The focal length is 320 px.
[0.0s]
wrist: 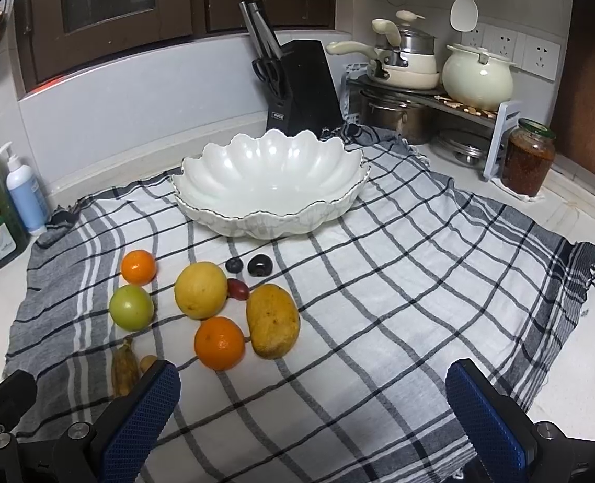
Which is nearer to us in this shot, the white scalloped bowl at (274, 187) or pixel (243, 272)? Pixel (243, 272).
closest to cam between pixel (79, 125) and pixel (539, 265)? Pixel (539, 265).
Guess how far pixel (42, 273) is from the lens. 0.382 m.
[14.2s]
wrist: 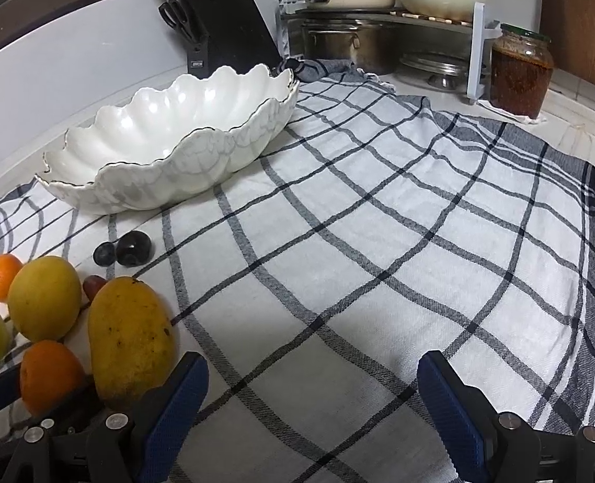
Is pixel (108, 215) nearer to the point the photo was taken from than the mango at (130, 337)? No.
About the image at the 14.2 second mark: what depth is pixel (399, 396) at 0.137 m.
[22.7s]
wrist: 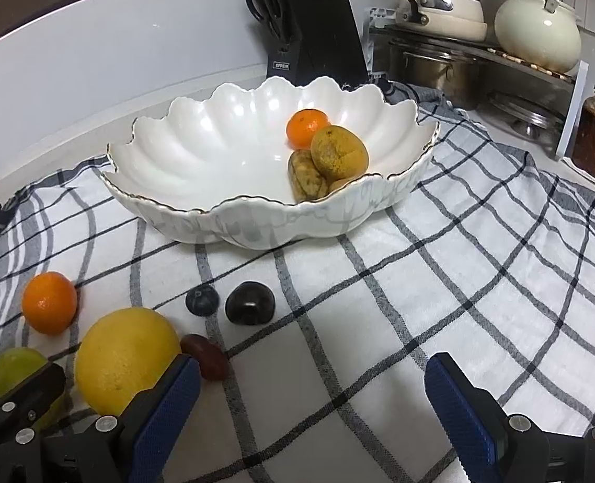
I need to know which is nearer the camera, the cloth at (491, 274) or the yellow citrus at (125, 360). The yellow citrus.
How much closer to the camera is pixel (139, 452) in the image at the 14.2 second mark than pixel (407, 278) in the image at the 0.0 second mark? 0.304 m.
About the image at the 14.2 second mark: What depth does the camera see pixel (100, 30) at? 0.389 m.
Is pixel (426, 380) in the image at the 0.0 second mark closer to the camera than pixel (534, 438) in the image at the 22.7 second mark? No.
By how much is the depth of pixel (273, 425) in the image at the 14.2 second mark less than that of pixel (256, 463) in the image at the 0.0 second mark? 0.081 m.
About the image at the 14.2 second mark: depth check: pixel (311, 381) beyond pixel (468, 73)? No.
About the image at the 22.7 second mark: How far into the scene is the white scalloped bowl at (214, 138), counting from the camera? 0.351 m.
